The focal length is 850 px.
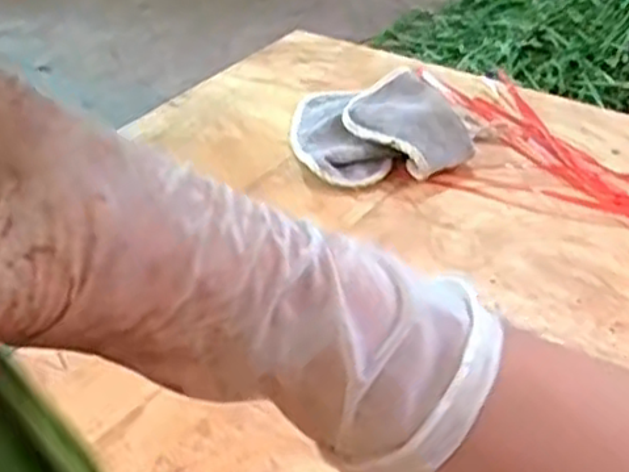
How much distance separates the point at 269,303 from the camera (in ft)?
0.626

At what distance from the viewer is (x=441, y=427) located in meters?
0.198

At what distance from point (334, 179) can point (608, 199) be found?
238 millimetres

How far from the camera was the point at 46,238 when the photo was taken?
6.55 inches

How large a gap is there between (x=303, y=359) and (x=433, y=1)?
2393 mm

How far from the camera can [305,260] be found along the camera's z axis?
0.637ft

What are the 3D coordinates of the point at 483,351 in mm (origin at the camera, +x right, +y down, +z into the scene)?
(41, 28, 204)

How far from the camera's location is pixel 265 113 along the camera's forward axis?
896mm

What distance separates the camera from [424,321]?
0.663ft

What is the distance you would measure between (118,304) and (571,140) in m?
0.716

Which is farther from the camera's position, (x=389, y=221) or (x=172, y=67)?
(x=172, y=67)

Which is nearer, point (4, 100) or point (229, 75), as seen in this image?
point (4, 100)

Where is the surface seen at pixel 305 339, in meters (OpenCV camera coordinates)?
(-0.002, 0.024, 0.195)

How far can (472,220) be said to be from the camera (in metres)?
0.708

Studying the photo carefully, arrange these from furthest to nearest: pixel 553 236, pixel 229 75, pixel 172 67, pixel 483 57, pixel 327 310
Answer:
pixel 172 67 → pixel 483 57 → pixel 229 75 → pixel 553 236 → pixel 327 310

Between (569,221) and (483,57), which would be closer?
(569,221)

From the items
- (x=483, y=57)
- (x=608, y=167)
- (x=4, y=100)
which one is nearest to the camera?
(x=4, y=100)

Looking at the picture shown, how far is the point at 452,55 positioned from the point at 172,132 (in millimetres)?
1381

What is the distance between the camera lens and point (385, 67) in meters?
0.934

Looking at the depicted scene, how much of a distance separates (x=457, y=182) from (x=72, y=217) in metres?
0.608

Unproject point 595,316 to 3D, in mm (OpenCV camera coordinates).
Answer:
(206, 59, 614)

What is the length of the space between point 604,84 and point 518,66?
0.225 metres

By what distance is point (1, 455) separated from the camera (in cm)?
20.9
